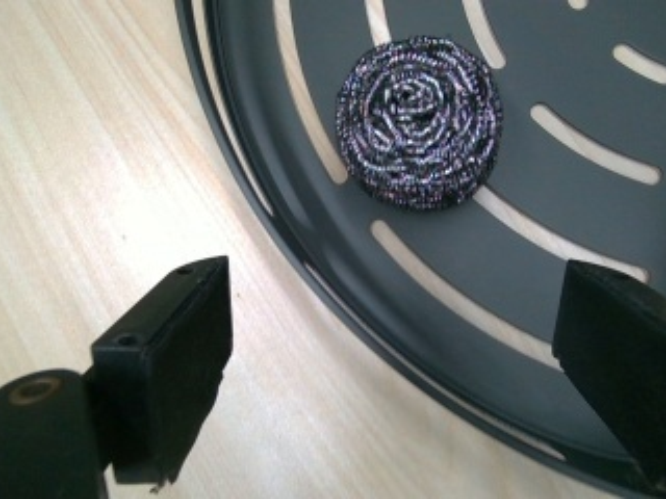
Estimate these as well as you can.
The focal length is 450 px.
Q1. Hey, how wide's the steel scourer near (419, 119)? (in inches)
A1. About 2.2 inches

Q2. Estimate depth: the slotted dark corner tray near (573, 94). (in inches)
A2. About 7.2 inches

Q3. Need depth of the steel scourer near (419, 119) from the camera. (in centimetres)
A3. About 14.9 centimetres

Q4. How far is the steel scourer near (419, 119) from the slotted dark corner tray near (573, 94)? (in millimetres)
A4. About 79 millimetres

